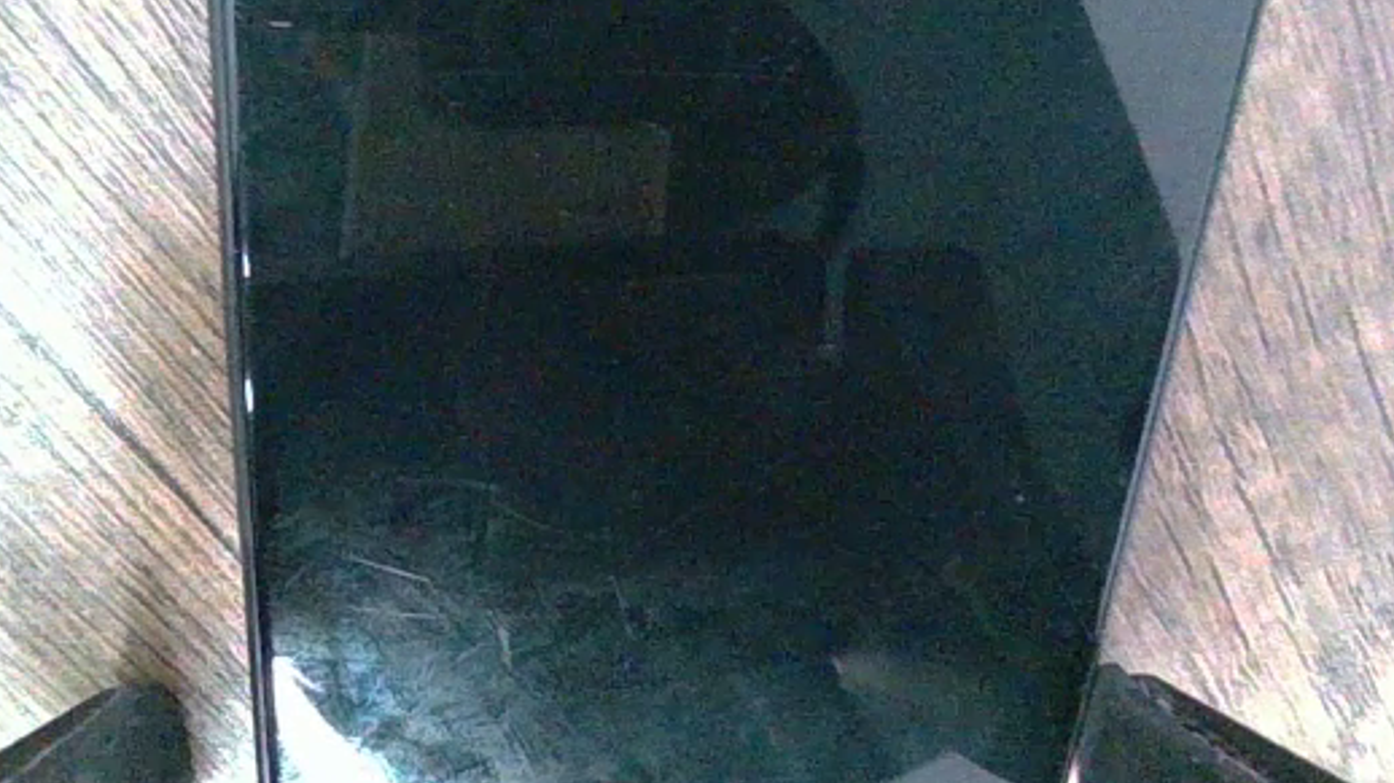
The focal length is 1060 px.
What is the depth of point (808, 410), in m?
0.08
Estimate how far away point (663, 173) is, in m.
0.07
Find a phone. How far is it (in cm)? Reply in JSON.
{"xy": [727, 87], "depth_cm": 7.0}
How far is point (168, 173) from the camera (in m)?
0.08
